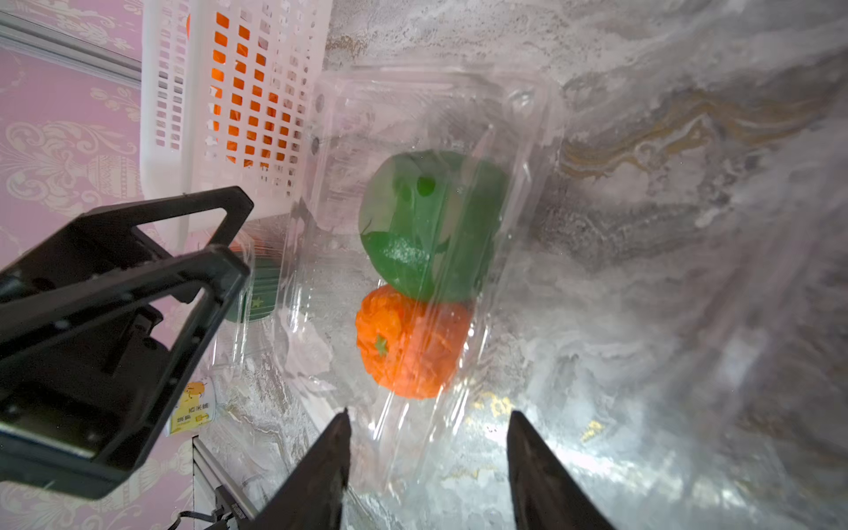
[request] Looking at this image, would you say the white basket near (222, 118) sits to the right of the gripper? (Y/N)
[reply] N
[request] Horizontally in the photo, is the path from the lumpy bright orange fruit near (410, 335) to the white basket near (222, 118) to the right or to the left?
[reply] left
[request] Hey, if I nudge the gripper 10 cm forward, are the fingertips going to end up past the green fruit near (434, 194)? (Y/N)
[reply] Y
